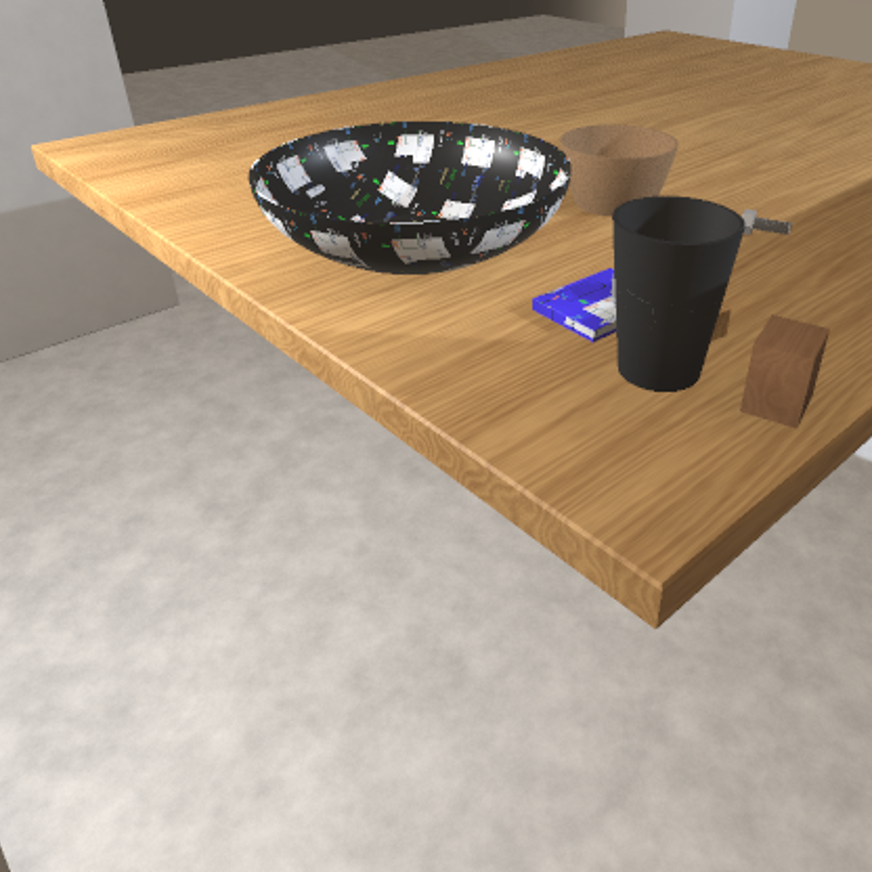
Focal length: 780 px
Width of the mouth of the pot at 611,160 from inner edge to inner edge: 105mm
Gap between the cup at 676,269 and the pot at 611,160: 217mm
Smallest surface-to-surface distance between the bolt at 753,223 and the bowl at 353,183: 167mm
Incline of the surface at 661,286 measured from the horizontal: 84°
